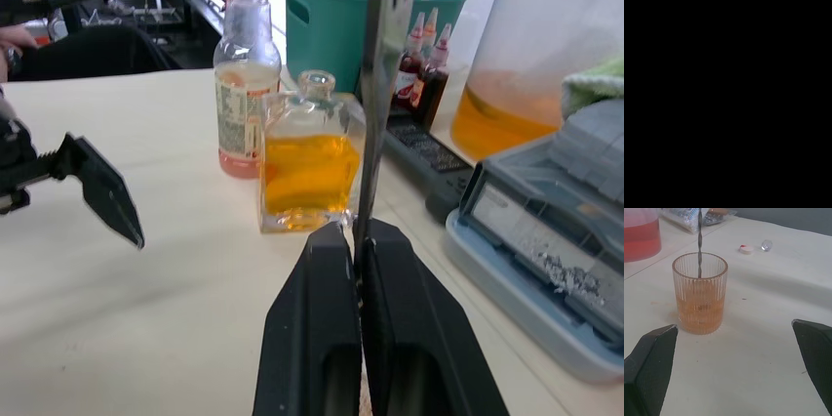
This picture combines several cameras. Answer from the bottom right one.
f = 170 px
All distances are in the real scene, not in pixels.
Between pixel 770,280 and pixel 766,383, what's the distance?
23.0 cm

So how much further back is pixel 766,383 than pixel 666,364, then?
11.5 cm

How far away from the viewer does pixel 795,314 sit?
29.1 cm

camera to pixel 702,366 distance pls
20.6 cm

